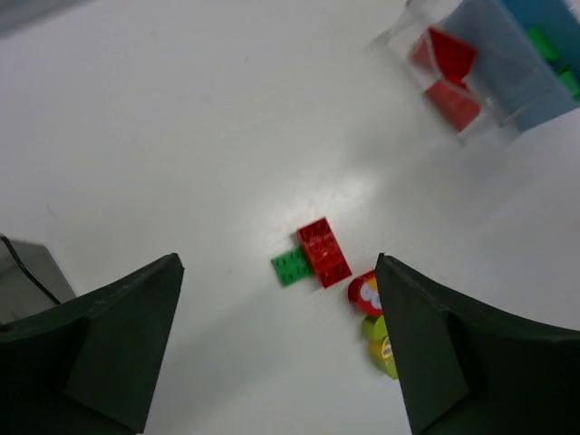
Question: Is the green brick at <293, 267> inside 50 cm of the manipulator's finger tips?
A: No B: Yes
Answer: B

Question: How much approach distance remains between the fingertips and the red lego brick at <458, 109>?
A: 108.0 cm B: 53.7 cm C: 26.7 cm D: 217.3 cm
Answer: C

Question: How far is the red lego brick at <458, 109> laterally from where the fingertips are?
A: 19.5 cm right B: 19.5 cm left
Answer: A

